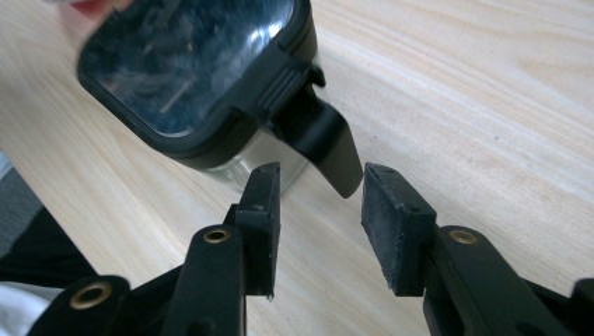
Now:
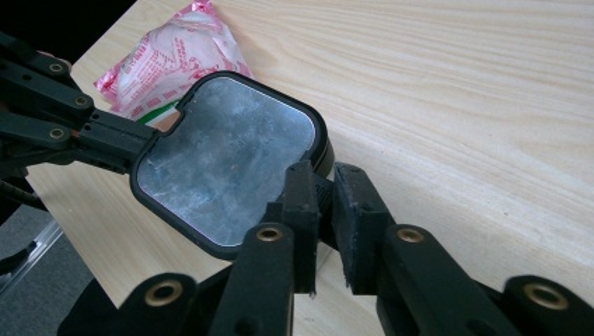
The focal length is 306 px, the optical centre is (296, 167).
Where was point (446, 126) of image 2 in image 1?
[444, 40]
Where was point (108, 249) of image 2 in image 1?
[49, 162]
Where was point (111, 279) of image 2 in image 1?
[54, 195]
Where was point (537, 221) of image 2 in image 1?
[527, 147]
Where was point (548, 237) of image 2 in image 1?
[536, 163]
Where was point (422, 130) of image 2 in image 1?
[416, 43]
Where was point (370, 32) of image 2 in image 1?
out of view
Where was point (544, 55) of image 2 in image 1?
out of view
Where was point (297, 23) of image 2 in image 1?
out of view
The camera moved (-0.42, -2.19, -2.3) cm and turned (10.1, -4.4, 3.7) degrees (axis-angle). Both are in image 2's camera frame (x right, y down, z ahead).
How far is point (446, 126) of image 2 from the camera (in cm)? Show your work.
Same point in image 1: (444, 40)
Lens distortion: small
Without the rotation = (444, 40) rotated by (-10.1, 4.4, -3.7) degrees = (458, 86)
Shift in y = 86 - 126 = -40 px
Pixels from centre = 86 - 167 = -81 px
Depth = (focal length × move down - pixels from centre × move ahead) / shift = (306 × (-2.19) - (-81) × (-2.3)) / (-40) = (-670.14 - 186.3) / (-40) = -856.44 / (-40) = 21.4 cm
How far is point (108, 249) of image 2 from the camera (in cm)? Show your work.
Same point in image 1: (49, 162)
Lens distortion: small
Without the rotation = (49, 162) rotated by (-10.1, 4.4, -3.7) degrees = (84, 230)
Shift in x = 84 - 108 = -24 px
Pixels from centre = 84 - 296 = -212 px
Depth = (focal length × move right - pixels from centre × move ahead) / shift = (306 × (-0.42) - (-212) × (-2.3)) / (-24) = (-128.52 - 487.6) / (-24) = -616.12 / (-24) = 25.7 cm
